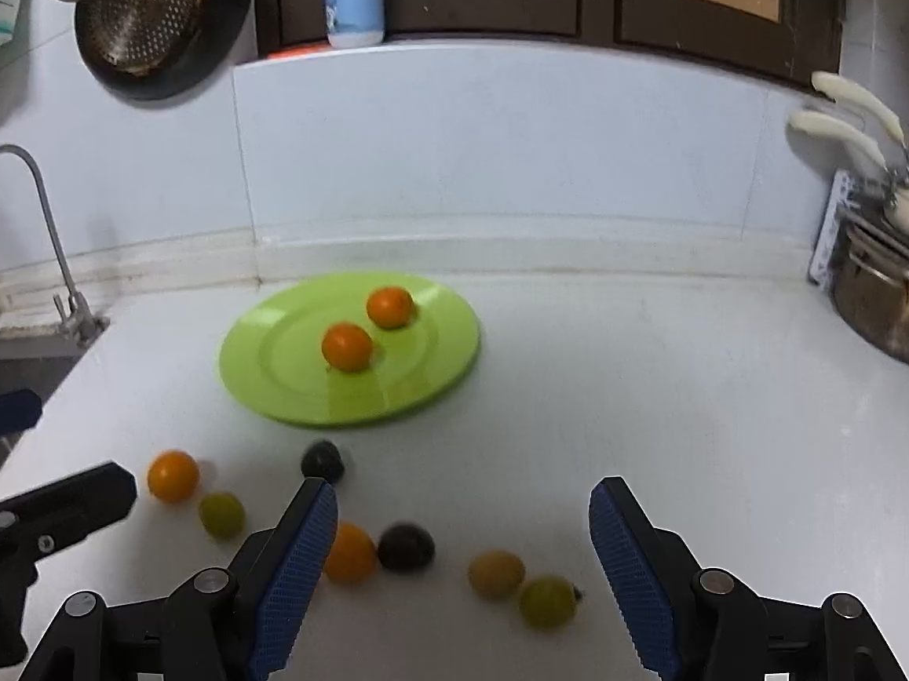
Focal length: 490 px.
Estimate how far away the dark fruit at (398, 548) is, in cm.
24.5
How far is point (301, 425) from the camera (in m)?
0.331
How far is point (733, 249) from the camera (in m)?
0.519
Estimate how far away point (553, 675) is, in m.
0.190
